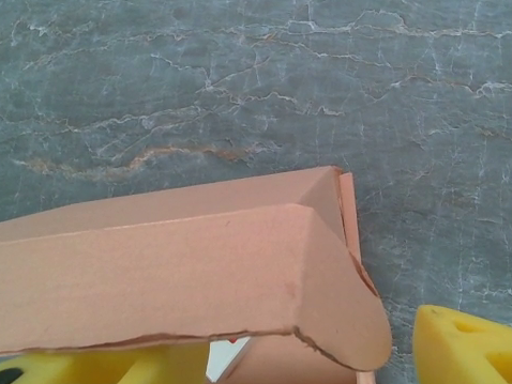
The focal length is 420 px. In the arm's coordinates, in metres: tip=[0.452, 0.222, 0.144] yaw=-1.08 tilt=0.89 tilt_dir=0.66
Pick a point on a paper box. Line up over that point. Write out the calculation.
Paper box: at (177, 266)
Going straight down, the gripper lands at: (311, 324)
Gap right in the picture ≈ -0.015 m
Gap up in the picture ≈ 0.007 m
Picture right, in the arm's axes = (cos(yaw), sin(yaw)) = (cos(-1.08), sin(-1.08)) = (0.471, -0.882)
Picture up, in the arm's axes = (-sin(yaw), cos(yaw)) = (0.882, 0.471)
Move = gap right · picture right + gap up · picture up = -0.015 · (0.471, -0.882) + 0.007 · (0.882, 0.471) = (-0.001, 0.017) m
Target = tip + move = (0.452, 0.222) + (-0.001, 0.017) = (0.451, 0.239) m
Length of the move = √((-0.001)² + 0.017²) = 0.017 m
Lined up already (within 0.02 m)? 0.017 < 0.02, so yes
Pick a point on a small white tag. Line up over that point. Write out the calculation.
Small white tag: at (225, 355)
Going straight down, the gripper lands at: (311, 324)
Gap right in the picture ≈ -0.066 m
Gap up in the picture ≈ -0.007 m
Picture right, in the arm's axes = (cos(yaw), sin(yaw)) = (cos(-1.08), sin(-1.08)) = (0.471, -0.882)
Picture up, in the arm's axes = (-sin(yaw), cos(yaw)) = (0.882, 0.471)
Move = gap right · picture right + gap up · picture up = -0.066 · (0.471, -0.882) + (-0.007) · (0.882, 0.471) = (-0.037, 0.055) m
Target = tip + move = (0.452, 0.222) + (-0.037, 0.055) = (0.415, 0.277) m
Length of the move = √((-0.037)² + 0.055²) = 0.066 m
Lined up already (within 0.02 m)? 0.066 ≥ 0.02, so no
